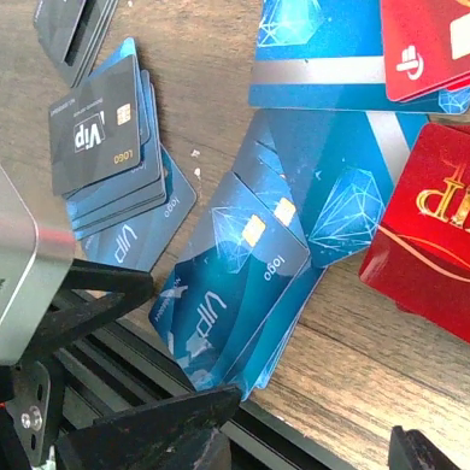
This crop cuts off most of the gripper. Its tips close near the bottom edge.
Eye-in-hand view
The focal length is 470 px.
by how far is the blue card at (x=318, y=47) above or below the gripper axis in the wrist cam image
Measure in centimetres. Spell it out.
up eight centimetres

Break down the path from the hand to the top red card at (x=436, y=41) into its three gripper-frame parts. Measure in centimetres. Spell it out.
right four centimetres / up eight centimetres / forward eight centimetres

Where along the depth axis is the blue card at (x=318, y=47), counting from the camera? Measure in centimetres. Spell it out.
sixteen centimetres

